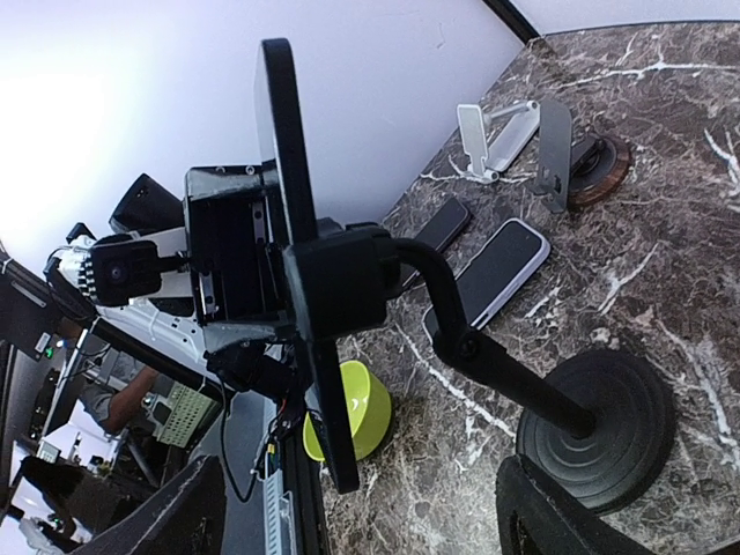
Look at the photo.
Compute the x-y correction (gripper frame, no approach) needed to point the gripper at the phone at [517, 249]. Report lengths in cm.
15 cm right and 4 cm down
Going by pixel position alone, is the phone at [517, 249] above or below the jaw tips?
above
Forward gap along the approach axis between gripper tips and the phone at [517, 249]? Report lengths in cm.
27 cm
